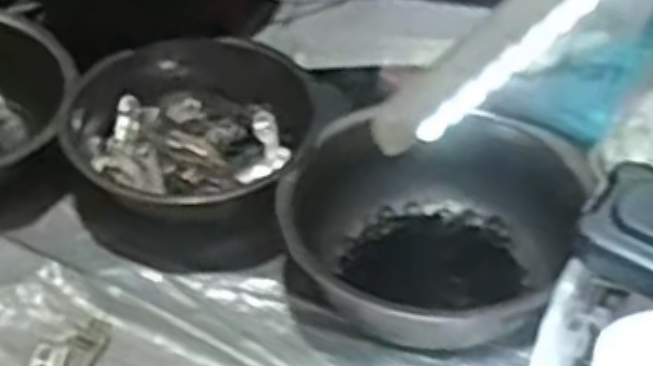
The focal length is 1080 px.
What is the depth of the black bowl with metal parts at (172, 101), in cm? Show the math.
Endpoints: (60, 127), (316, 127)
True span ≈ 15.2 cm
Span in the image = 316 - 60 = 256 px
Depth = focal length × true span / span in the image = 1080 × 15.2 / 256 = 64.1 cm
